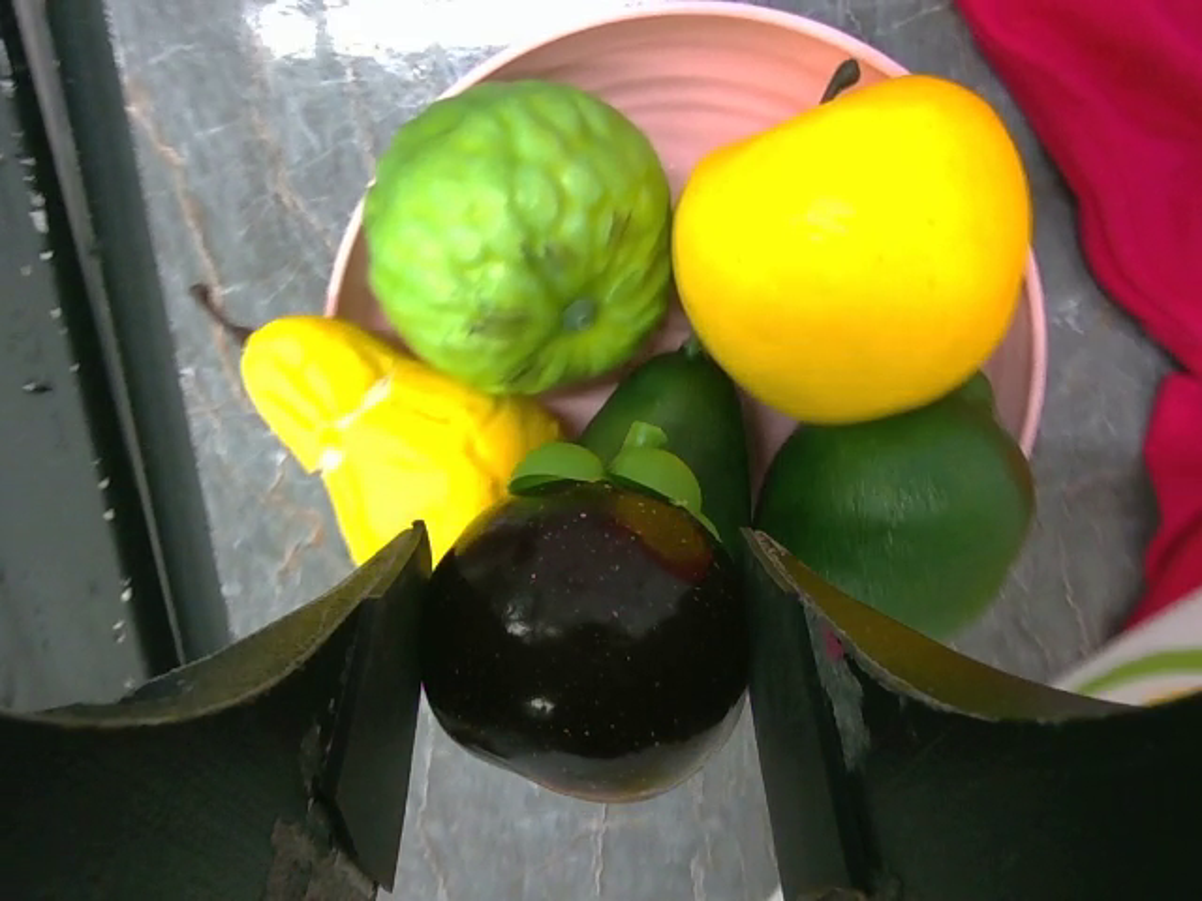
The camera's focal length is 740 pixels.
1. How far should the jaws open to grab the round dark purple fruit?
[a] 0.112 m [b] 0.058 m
b
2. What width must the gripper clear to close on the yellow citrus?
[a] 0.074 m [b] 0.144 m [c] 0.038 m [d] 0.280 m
a
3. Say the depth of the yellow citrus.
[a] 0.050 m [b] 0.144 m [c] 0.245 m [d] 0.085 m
b
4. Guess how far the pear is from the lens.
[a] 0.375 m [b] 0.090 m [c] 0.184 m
c
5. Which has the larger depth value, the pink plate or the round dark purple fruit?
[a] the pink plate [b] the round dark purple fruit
a
